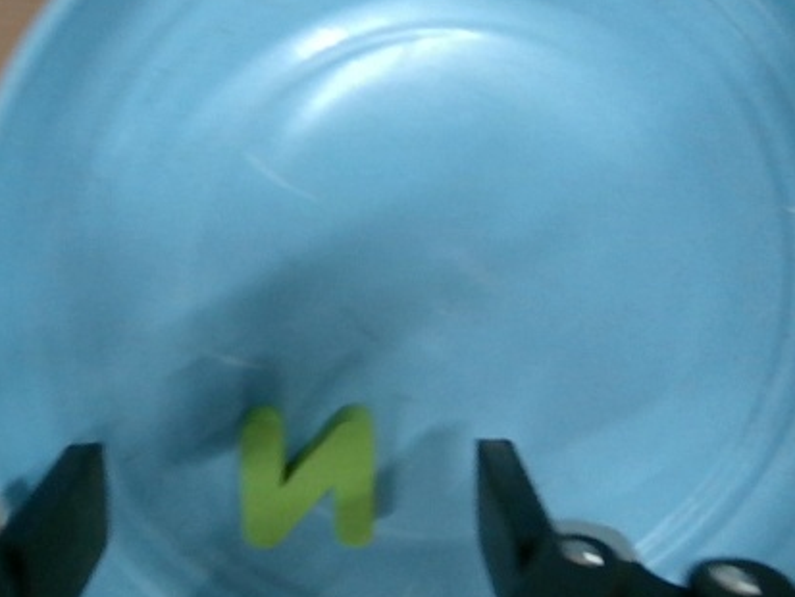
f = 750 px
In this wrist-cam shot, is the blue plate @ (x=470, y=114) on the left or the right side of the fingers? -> Right.
